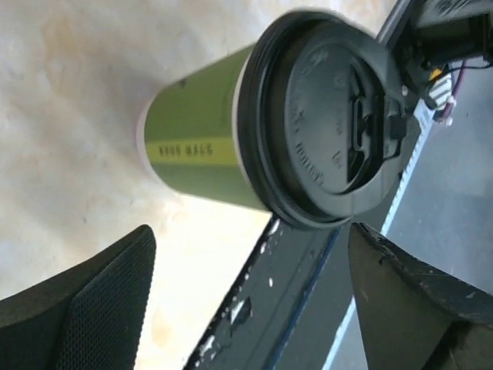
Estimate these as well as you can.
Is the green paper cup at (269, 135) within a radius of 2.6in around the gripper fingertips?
yes

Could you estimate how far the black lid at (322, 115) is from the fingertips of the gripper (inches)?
2.1in

